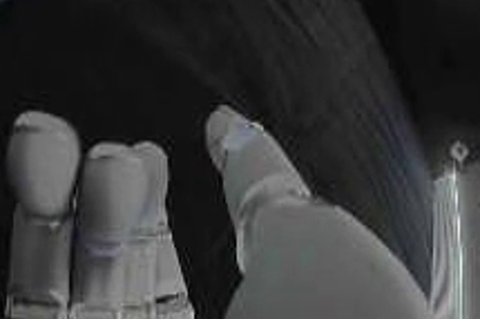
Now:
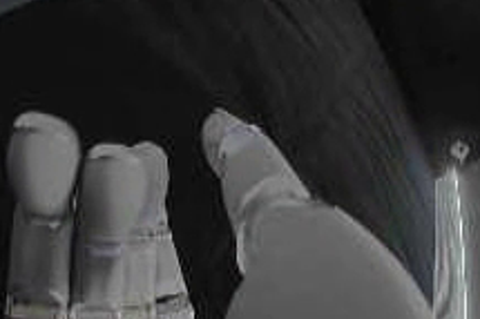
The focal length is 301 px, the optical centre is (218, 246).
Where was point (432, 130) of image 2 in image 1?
[431, 131]
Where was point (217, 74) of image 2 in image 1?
[218, 70]
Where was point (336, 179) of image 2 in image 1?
[336, 178]
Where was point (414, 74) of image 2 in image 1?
[414, 74]
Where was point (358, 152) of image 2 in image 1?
[357, 151]
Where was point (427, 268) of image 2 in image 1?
[425, 268]
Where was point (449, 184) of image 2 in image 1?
[448, 184]
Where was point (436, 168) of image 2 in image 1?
[435, 168]
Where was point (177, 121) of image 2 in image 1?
[178, 119]
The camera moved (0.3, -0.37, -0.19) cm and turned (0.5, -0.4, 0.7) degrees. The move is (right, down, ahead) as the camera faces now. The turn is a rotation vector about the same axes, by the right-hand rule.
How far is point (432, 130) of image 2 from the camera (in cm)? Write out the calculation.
Same point in image 1: (431, 131)
Lens distortion: too large to triangulate
Depth by eye ~ 249.0 cm
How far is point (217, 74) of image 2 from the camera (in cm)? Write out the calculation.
Same point in image 1: (218, 70)
Lens distortion: too large to triangulate
Depth by eye ~ 98.4 cm
